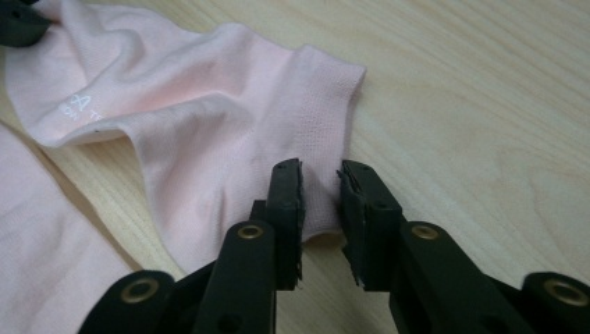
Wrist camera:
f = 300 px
**Tell me the distance from the viewpoint to the spot at 125,70.**
10.3 centimetres

**For the spot at 297,267 and the spot at 493,99, whose distance to the camera is larger?**
the spot at 493,99

**The spot at 380,100 is how far from the camera?**
12.7 centimetres

**Depth of the spot at 381,255 from the viewer?**
7.2 centimetres

**I want to know how far the spot at 280,203 is from the camera.**
7.3 centimetres

